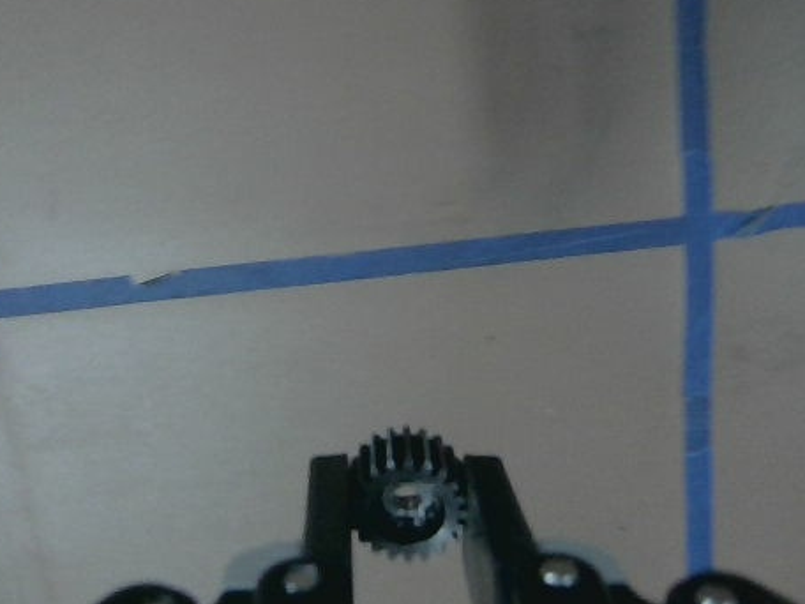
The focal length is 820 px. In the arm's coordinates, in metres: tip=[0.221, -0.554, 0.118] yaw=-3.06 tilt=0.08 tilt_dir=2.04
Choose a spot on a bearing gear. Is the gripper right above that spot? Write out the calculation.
Bearing gear: at (408, 500)
Where the gripper would land: (368, 316)
Error right in the picture ≈ -0.001 m
Error up in the picture ≈ 0.011 m (measured in the arm's xy plane; from this camera angle, the point appears below the landing spot)
Picture right, in the arm's axes = (cos(yaw), sin(yaw)) = (cos(-3.06), sin(-3.06)) = (-0.997, -0.082)
Picture up, in the arm's axes = (-sin(yaw), cos(yaw)) = (0.082, -0.997)
Move = error right × picture right + error up × picture up = -0.001 × (-0.997, -0.082) + 0.011 × (0.082, -0.997) = (0.002, -0.011) m
Goal = tip + move = (0.221, -0.554) + (0.002, -0.011) = (0.223, -0.565) m
Distance to move = √(0.002² + (-0.011)²) = 0.011 m
Lined up (within 0.02 m)? 0.011 < 0.02, so yes
